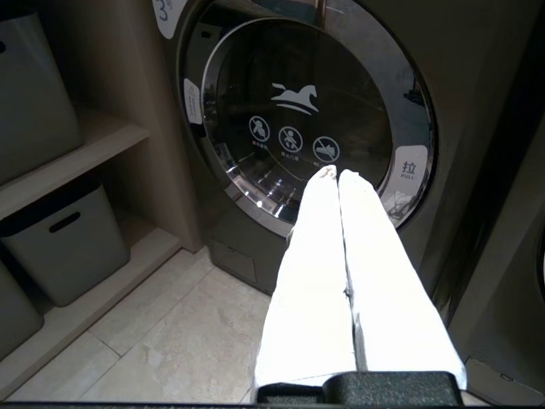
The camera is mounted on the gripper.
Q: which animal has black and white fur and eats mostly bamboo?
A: The giant panda
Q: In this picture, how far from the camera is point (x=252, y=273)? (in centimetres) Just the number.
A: 112.8
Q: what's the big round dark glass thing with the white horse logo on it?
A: It's the door of a front-loading laundry machine.
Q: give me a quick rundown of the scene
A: A gripper with two white fingers is pointing at a dark front-loading laundry machine with a round glass door. To the left are wooden shelves holding grey bins with dark handle slots. The floor is light stone-look tile.
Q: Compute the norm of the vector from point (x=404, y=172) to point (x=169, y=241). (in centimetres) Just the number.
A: 89.1
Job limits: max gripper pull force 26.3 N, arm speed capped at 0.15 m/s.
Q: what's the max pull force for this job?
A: The max gripper pull force is 26.3 N.
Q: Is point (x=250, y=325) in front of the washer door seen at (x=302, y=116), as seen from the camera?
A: No.
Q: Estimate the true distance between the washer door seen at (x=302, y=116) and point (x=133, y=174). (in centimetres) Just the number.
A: 71.3
